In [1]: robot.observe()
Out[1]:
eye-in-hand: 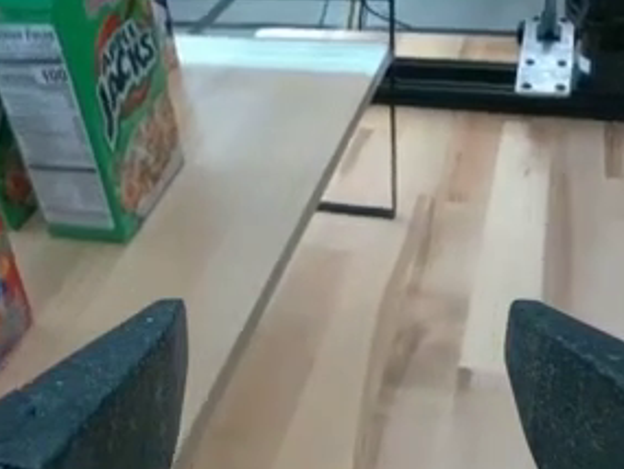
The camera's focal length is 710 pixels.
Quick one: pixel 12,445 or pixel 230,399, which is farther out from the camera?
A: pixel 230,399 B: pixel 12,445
A
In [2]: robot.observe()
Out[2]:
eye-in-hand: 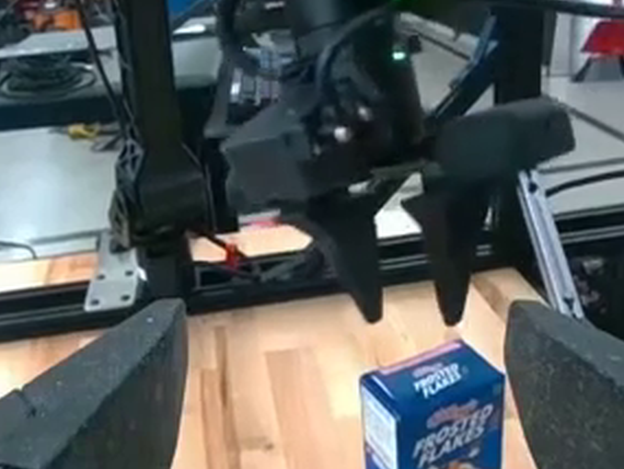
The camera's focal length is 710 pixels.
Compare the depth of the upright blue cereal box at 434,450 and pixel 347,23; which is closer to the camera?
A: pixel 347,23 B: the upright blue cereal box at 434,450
A
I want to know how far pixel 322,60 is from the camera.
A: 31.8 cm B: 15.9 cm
A
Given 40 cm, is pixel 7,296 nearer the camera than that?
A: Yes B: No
B
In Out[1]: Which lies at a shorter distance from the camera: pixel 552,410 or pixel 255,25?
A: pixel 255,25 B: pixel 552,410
B
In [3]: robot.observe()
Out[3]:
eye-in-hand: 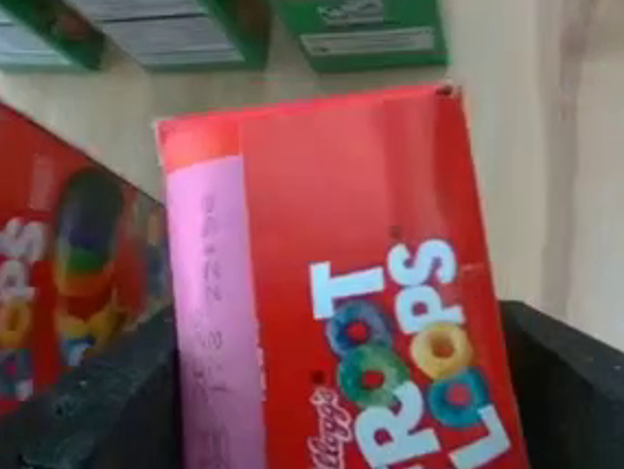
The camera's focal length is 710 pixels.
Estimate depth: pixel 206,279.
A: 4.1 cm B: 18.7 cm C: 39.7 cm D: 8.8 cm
D
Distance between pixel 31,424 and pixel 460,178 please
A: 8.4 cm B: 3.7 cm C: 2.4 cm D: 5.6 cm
D
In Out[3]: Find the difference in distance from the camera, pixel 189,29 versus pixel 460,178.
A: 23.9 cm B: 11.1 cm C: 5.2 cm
B
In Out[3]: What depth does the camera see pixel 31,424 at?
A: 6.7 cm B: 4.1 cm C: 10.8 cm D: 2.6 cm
A
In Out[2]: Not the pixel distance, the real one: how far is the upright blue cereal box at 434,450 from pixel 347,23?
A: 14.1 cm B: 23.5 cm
B
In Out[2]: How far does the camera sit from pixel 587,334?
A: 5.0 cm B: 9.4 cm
B
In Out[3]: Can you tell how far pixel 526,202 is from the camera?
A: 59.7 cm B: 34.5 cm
B
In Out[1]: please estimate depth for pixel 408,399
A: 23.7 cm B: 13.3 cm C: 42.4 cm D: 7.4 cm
C
